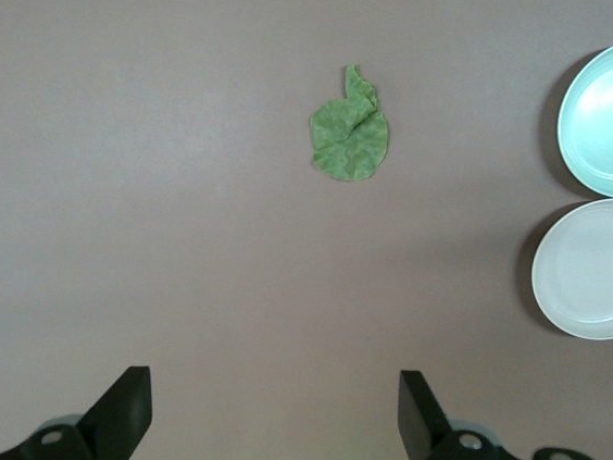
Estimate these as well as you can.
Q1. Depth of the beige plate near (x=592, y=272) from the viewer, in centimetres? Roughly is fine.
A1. 59 centimetres

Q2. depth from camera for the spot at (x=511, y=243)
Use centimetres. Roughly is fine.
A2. 59 centimetres

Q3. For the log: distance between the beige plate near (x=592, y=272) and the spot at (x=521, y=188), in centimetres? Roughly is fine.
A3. 16 centimetres

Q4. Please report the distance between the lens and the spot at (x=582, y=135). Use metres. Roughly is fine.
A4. 0.55 metres

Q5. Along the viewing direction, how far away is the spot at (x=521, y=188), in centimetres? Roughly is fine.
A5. 58 centimetres

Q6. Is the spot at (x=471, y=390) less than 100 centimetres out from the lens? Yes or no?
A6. yes

